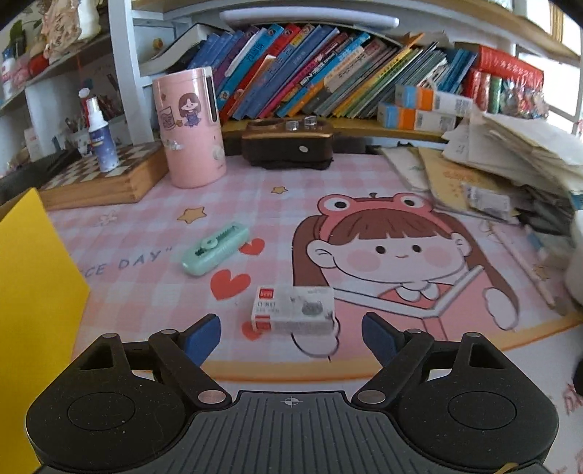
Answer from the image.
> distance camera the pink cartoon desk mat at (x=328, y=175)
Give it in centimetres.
35.4 cm
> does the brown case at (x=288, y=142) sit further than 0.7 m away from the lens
no
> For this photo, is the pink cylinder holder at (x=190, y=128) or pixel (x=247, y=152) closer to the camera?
the pink cylinder holder at (x=190, y=128)
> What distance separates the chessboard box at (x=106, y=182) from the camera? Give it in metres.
0.312 m
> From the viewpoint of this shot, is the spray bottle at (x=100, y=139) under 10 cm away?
no
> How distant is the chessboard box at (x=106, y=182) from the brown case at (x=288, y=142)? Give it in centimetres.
26.7 cm
